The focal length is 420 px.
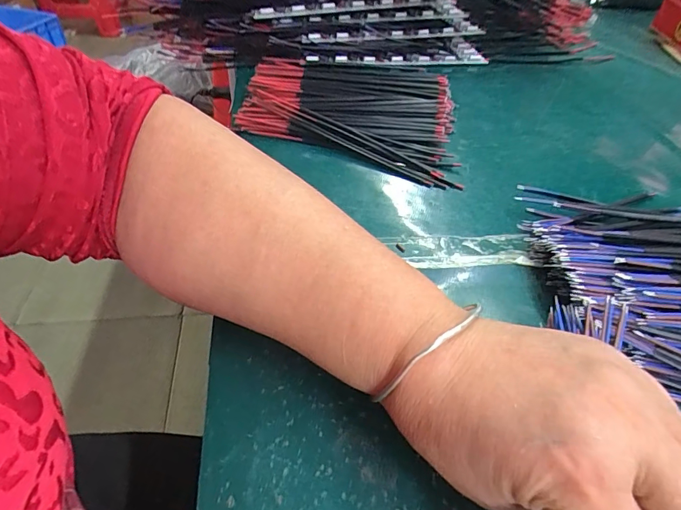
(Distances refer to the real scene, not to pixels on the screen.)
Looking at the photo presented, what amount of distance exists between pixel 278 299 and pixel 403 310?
0.060 m

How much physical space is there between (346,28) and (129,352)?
2.978 ft

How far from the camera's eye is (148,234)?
22.0 cm

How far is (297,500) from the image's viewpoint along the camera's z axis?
7.51 inches

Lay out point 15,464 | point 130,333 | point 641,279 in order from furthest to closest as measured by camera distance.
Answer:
1. point 130,333
2. point 641,279
3. point 15,464

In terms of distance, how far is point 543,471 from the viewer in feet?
0.464

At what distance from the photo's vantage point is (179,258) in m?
0.215

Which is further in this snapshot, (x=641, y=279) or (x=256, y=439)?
(x=641, y=279)

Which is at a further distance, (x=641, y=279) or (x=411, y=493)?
(x=641, y=279)

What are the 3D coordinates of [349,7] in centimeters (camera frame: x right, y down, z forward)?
(1.1, -28.4, 48.5)

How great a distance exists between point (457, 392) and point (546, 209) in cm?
23.1

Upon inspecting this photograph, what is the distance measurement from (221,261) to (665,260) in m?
0.270

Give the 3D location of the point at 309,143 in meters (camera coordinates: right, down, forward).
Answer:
(-0.028, -0.102, 0.385)

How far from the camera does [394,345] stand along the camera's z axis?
0.611 ft

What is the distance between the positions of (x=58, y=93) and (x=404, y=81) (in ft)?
1.109

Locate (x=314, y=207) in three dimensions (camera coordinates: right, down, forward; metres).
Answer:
(-0.014, -0.025, 0.226)

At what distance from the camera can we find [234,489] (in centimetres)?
19.2

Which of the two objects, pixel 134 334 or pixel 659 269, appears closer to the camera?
pixel 659 269

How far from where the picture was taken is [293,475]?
198mm

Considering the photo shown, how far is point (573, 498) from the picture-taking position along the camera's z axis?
138 millimetres

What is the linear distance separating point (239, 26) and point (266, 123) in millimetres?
152

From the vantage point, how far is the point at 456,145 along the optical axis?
0.401 m

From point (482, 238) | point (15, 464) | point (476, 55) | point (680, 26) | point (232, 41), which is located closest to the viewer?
point (15, 464)
